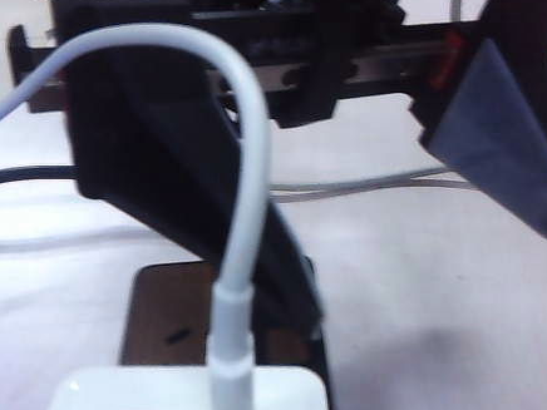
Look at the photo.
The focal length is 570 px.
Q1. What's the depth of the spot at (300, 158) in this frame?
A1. 32.2 cm.

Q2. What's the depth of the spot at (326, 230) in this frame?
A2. 27.9 cm.

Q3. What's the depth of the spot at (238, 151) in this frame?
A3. 13.2 cm.

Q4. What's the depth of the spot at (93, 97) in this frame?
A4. 14.1 cm.

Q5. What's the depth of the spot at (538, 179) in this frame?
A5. 17.2 cm.

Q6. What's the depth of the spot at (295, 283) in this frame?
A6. 12.9 cm.

